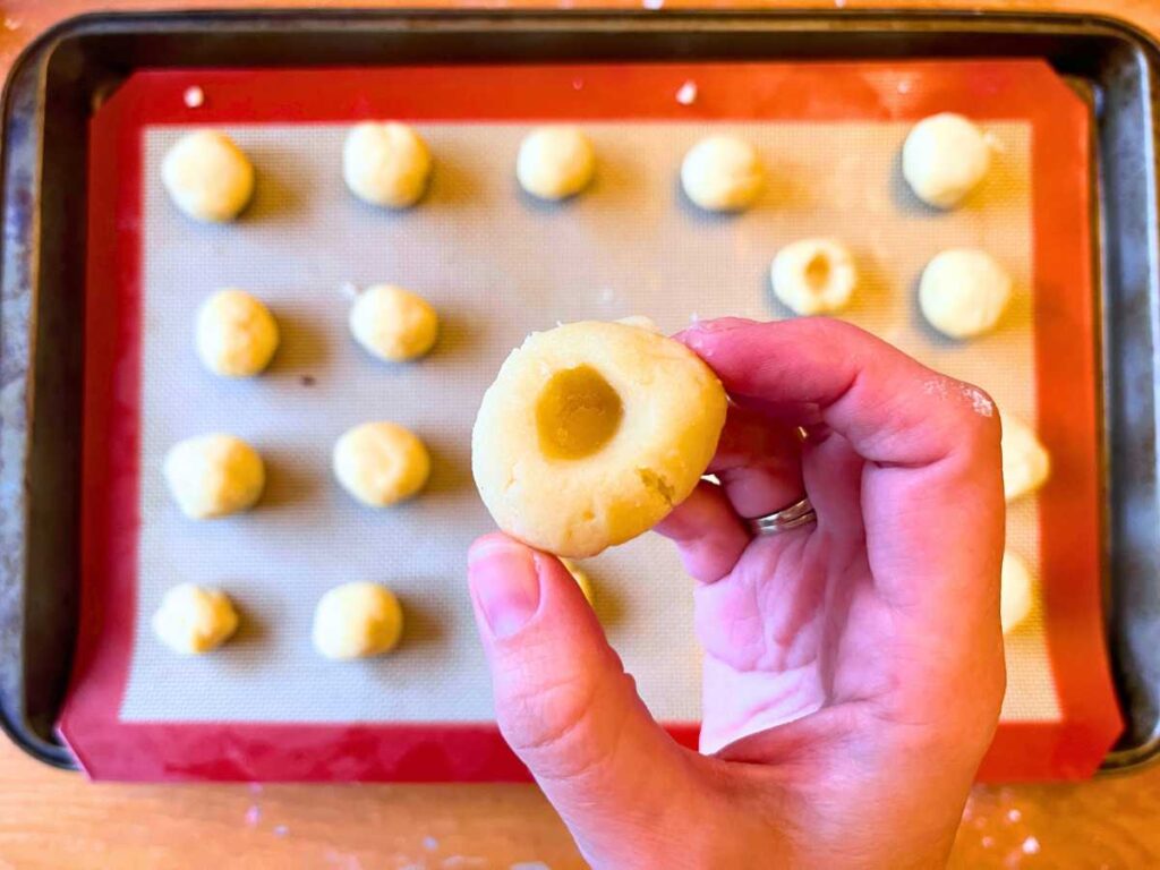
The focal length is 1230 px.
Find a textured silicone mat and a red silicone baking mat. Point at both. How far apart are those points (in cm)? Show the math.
Textured silicone mat: pixel (483, 322), depth ~ 49.2 cm
Red silicone baking mat: pixel (613, 110), depth ~ 49.0 cm
Gap in the image plane ~ 9.9 cm
Depth gap = 49.2 - 49.0 = 0.2 cm
Straight-line distance = sqrt(gap in the image plane**2 + depth gap**2) = sqrt(9.9**2 + 0.2**2) = 9.9 cm
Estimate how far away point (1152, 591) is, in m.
0.465
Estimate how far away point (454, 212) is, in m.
0.496
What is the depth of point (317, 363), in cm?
49.6
